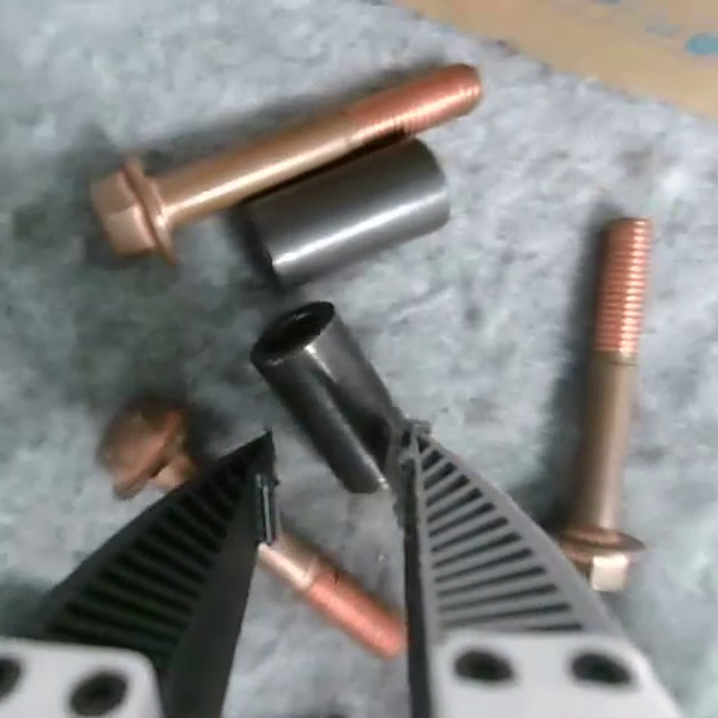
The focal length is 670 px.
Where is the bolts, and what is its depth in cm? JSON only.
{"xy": [280, 157], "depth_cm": 11.6}
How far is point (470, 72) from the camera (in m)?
0.123
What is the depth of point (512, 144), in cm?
13.2
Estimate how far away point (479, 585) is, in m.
0.086
